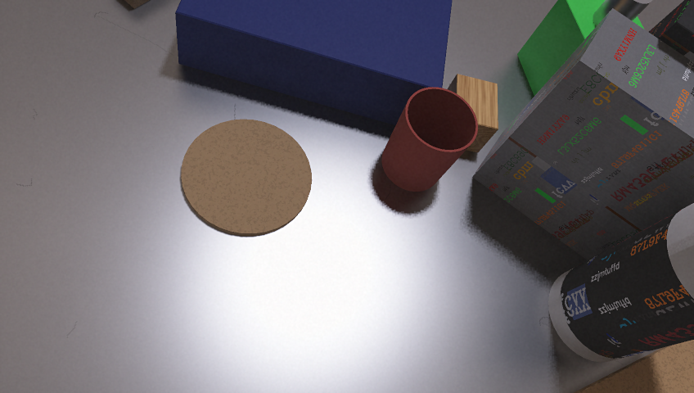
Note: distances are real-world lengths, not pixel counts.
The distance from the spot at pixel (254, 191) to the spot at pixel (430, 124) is 5.4 in.
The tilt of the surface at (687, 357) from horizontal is 0 deg.
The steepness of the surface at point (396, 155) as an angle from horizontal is 88 deg.
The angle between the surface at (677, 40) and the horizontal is 76 deg.
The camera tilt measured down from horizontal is 61 deg.
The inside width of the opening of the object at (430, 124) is 1.9 in.
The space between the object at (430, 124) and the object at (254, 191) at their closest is 2.1 in.
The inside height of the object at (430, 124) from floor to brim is 2.3 in.
